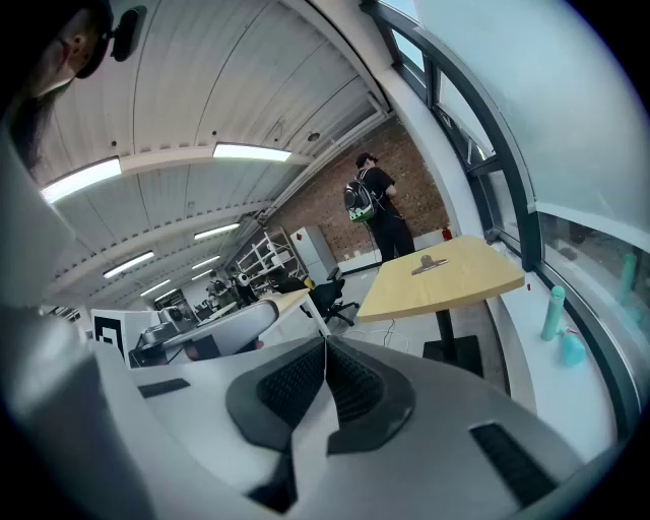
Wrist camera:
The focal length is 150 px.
From the camera's point of view, is the clip at [433, 265] or pixel [412, 174] farther away?
A: the clip at [433, 265]
B: pixel [412, 174]
Answer: B
From the camera's point of view, is pixel [225, 146] or pixel [359, 291] farther away?
A: pixel [225, 146]
B: pixel [359, 291]
Answer: B
From the camera's point of view, is pixel [424, 327] or pixel [335, 134] farther away?
A: pixel [335, 134]
B: pixel [424, 327]
Answer: A
From the camera's point of view, is pixel [297, 392] or pixel [249, 234] farther away?
A: pixel [297, 392]
B: pixel [249, 234]
Answer: B
